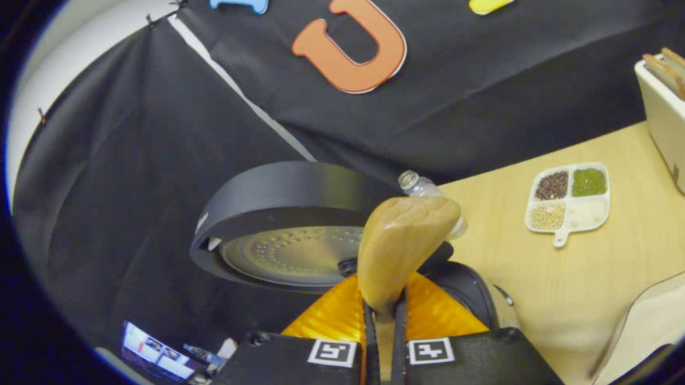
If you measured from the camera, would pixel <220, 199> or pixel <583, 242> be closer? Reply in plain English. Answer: Pixel <220, 199>, by the look of it.
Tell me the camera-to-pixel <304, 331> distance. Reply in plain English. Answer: Somewhere near 8.6 centimeters.
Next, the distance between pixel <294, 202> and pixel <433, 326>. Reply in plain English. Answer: roughly 9.2 centimeters
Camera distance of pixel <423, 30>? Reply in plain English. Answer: The camera is 44.7 centimeters from pixel <423, 30>.
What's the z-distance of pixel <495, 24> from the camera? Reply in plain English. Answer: I'd say 34.5 centimeters.
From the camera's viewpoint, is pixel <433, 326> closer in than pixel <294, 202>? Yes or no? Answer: yes
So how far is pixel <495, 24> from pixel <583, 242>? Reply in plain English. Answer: About 52.0 centimeters.
